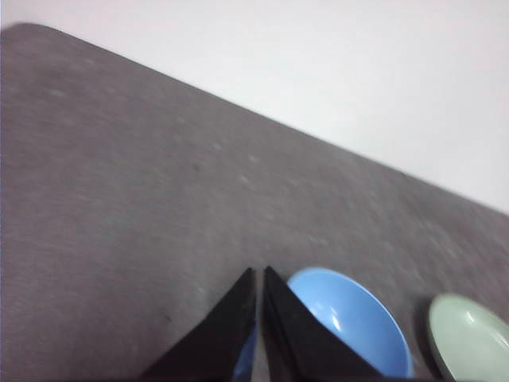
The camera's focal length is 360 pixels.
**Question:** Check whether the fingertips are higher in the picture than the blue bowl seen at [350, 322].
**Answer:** Yes.

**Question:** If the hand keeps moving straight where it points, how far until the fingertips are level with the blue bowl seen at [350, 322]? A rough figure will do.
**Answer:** 206 mm.

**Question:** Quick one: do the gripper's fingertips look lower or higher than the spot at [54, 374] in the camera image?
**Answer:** Higher.

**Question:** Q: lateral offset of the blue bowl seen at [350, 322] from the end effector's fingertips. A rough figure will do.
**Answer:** 94 mm right.

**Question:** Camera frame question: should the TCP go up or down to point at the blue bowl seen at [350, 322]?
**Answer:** Down.

